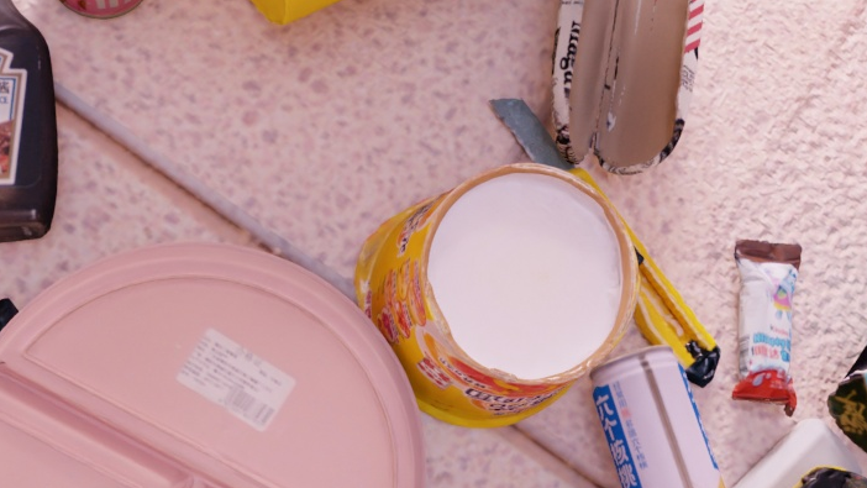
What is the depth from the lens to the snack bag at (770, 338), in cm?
66.8
